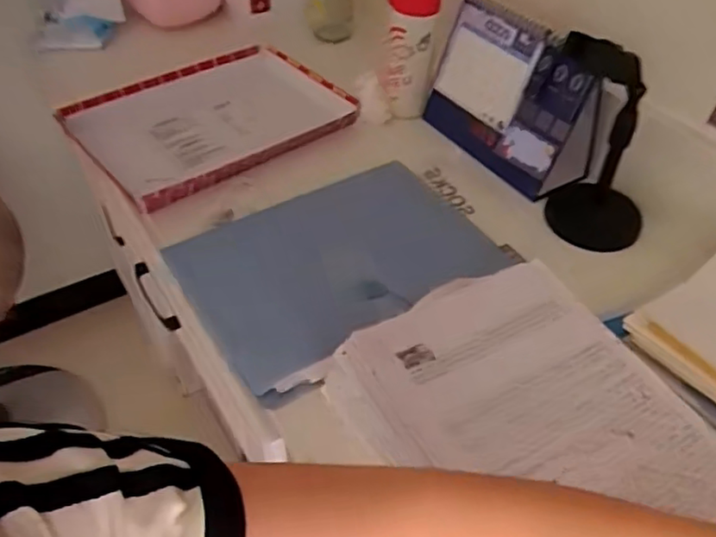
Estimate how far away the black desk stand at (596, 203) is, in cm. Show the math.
Edges: (612, 41), (589, 251)
True span: about 23.3 cm
Span in pixels = sqrt((612 - 589)^2 + (251 - 41)^2) = 211 px
Focal length: about 630 px
Depth = focal length * true span / span in pixels = 630 * 23.3 / 211 = 69.6 cm
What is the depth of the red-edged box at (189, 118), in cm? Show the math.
Edges: (95, 164), (333, 83)
True span: about 34.9 cm
Span in pixels = sqrt((333 - 95)^2 + (164 - 83)^2) = 251 px
Depth = focal length * true span / span in pixels = 630 * 34.9 / 251 = 87.6 cm
